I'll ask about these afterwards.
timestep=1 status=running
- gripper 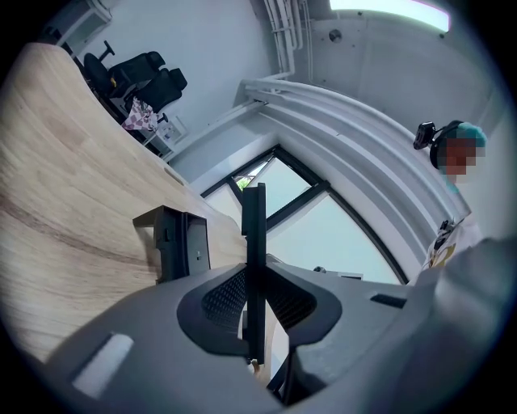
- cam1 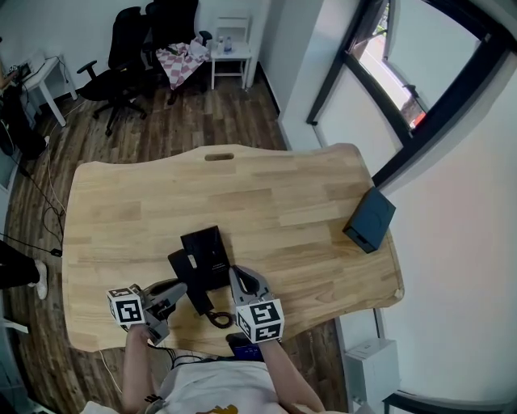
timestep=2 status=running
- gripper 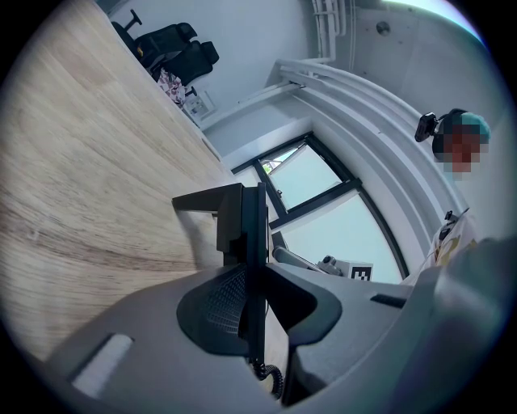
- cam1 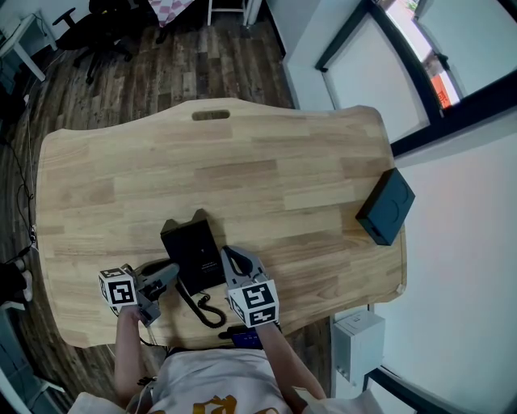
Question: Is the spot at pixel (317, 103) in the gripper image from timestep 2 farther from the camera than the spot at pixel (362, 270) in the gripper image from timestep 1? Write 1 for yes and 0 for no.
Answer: 1

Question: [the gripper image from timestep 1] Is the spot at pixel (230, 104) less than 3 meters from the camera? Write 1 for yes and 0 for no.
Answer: 1

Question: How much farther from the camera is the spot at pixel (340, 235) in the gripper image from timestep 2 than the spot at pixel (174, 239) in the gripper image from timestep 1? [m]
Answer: 0.87 meters

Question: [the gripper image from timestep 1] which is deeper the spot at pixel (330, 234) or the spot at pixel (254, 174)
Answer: the spot at pixel (254, 174)

